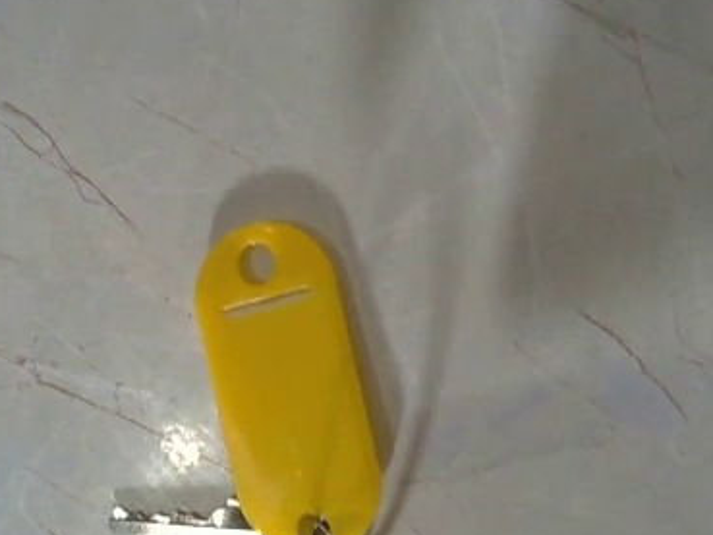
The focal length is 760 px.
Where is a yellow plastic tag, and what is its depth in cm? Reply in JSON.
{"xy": [281, 352], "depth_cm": 10.8}
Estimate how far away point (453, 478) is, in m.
0.105
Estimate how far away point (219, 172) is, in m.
0.114
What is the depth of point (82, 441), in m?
0.125
